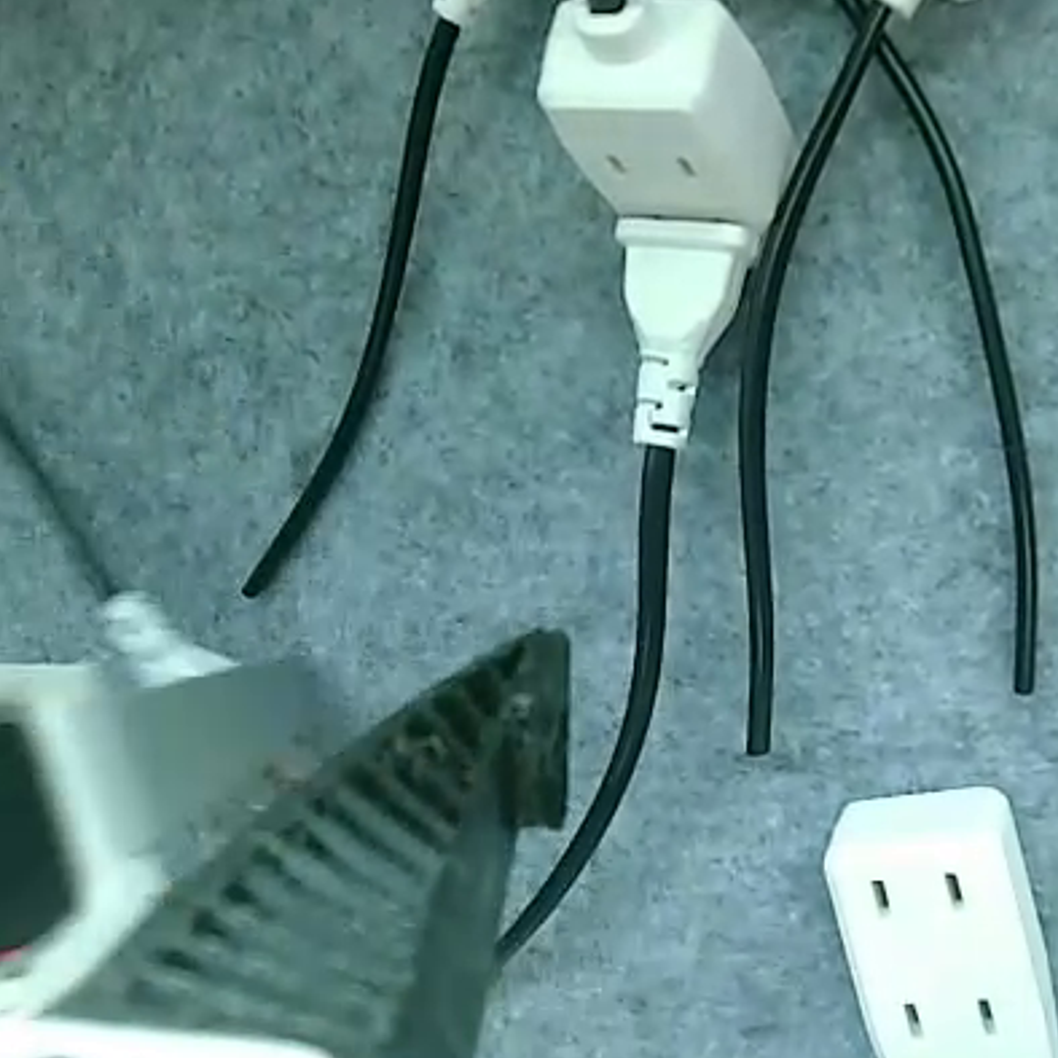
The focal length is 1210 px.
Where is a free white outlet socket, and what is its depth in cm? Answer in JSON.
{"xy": [935, 935], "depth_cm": 19.7}
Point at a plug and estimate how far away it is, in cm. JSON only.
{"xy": [680, 291], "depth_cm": 20.0}
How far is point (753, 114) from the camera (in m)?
0.186
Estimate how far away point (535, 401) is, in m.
0.236
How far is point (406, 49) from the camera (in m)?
0.242
